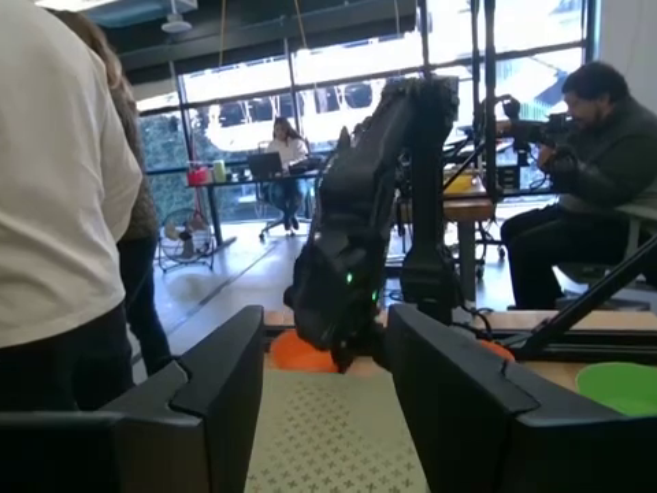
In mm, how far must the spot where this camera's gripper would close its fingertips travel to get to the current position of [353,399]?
566

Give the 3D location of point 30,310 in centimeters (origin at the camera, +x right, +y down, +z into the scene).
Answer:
(-52.5, 11.2, 73.1)

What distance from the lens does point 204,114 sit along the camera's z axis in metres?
5.009

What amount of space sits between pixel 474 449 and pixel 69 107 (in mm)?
889

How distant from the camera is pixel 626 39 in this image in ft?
10.984

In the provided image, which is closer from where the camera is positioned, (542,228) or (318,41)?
(542,228)

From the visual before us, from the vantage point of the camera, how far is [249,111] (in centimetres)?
492.6

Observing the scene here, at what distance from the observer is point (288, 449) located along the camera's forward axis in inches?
21.59

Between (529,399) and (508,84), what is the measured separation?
4.517 m

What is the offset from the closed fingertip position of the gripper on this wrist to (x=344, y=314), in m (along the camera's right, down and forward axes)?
(0.016, 0.052, 0.368)

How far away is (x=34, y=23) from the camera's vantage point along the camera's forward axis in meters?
0.710

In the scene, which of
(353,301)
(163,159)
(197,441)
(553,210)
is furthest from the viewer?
(163,159)

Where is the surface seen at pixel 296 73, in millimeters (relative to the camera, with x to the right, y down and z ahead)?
(-351, -1852, 4738)

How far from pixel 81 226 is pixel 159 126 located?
473.8cm

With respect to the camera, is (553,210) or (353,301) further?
(553,210)

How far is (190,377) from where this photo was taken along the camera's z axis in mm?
67

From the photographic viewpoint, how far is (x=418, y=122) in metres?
0.644

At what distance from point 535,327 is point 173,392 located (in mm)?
734

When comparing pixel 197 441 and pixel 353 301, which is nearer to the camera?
pixel 197 441

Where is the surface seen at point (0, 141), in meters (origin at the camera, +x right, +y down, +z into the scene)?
(-0.525, -0.169, 0.661)

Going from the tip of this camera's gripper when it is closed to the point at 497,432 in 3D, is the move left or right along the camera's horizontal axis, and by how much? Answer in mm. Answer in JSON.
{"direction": "right", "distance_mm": 24}

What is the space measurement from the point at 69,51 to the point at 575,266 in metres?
2.085

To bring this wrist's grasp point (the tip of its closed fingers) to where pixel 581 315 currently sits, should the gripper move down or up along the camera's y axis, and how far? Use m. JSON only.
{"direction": "down", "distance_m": 0.080}

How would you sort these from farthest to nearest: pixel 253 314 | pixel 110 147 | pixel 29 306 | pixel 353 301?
pixel 110 147
pixel 29 306
pixel 353 301
pixel 253 314

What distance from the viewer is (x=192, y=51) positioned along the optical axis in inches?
193.39

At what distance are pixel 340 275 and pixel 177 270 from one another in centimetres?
415.5

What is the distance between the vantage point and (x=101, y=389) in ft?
3.162
